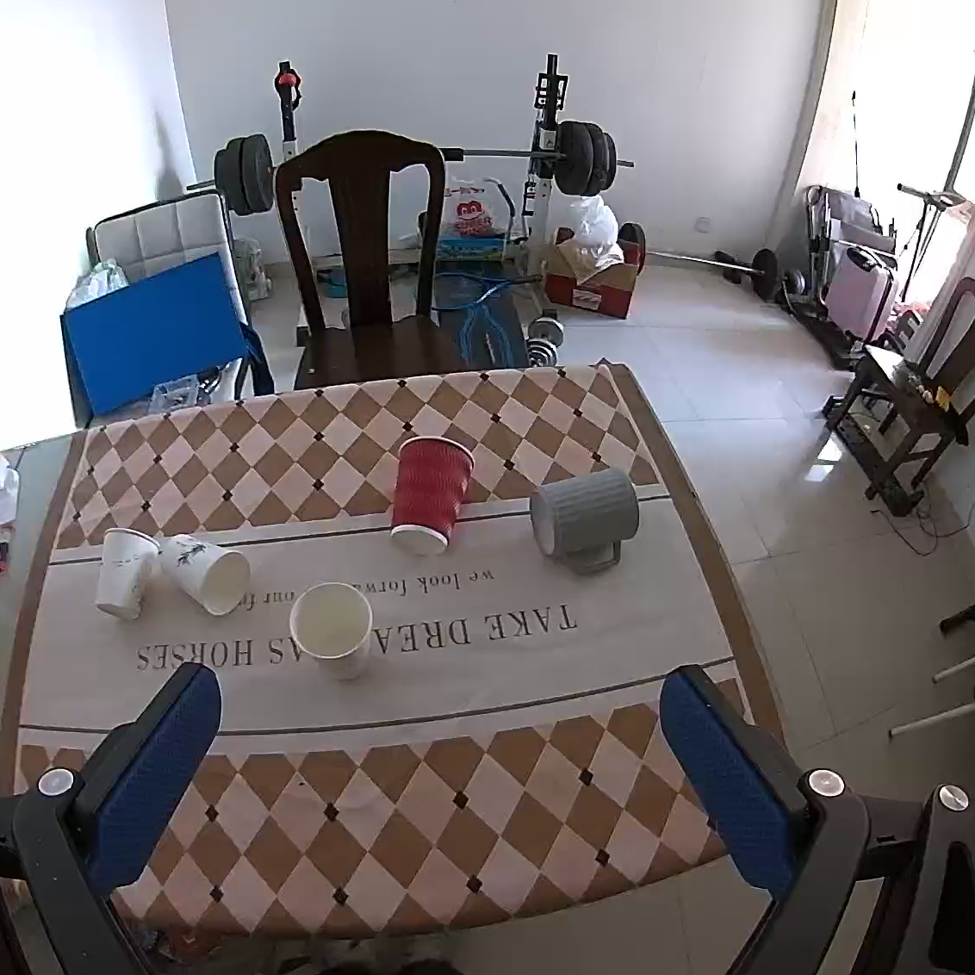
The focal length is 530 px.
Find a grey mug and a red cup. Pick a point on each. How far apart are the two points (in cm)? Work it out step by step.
Grey mug: at (583, 516), depth ≈ 54.0 cm
Red cup: at (431, 481), depth ≈ 56.6 cm
Gap in the image plane ≈ 16.3 cm
Depth gap = 56.6 - 54.0 = 2.6 cm
Distance = √(gap in the image plane² + depth gap²) = √(16.3² + 2.6²) = 16.5 cm
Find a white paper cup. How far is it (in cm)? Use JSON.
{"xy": [215, 574], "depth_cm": 51.4}
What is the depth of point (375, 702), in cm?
49.8
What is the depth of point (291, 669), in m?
0.516
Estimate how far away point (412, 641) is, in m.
0.537
